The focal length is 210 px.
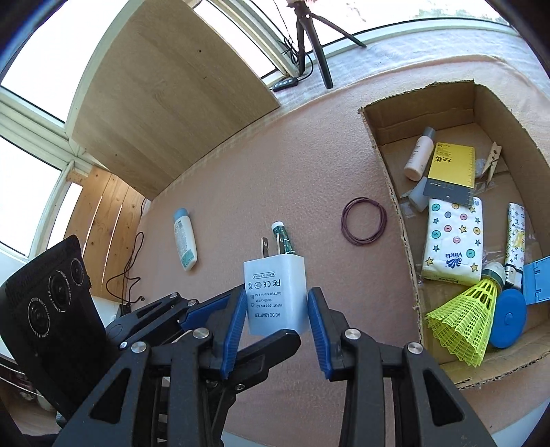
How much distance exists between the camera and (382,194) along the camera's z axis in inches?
8.14

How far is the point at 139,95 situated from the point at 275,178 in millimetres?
404

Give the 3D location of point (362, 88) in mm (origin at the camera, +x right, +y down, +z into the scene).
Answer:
(145, -252, 269)

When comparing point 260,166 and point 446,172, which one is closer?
point 446,172

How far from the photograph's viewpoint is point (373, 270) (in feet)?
0.623

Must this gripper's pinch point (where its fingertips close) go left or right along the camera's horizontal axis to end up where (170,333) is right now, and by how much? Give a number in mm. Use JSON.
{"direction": "left", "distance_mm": 74}

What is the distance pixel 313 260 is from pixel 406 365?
17.8 centimetres

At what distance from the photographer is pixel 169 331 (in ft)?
0.401

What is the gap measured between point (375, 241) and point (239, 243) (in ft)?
0.627

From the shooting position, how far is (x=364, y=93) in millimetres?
264

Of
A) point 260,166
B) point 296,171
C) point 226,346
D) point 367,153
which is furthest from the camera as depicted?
point 260,166

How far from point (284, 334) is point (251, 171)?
0.310m

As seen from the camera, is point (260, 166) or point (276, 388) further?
point (260, 166)

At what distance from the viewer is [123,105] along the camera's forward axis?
346mm

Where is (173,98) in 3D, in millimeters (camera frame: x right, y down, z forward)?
(-230, -315, 356)

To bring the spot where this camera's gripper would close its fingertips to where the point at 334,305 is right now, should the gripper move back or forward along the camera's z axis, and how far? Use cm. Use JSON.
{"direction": "forward", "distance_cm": 7.2}

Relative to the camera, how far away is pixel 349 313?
19.0cm

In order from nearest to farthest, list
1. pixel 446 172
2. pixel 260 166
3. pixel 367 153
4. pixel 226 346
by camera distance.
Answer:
pixel 226 346, pixel 446 172, pixel 367 153, pixel 260 166

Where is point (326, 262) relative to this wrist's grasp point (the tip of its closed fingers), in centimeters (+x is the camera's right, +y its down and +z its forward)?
(5.3, -1.1, 9.3)

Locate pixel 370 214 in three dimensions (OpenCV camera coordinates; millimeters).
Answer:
(101, -26, 209)

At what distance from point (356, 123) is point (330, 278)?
219 mm

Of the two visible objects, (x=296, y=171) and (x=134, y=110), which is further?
(x=134, y=110)

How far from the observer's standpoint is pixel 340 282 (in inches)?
8.12

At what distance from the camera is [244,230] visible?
313 mm

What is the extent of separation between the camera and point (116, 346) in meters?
0.097

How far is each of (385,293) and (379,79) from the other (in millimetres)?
341

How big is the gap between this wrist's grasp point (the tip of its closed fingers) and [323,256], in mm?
111
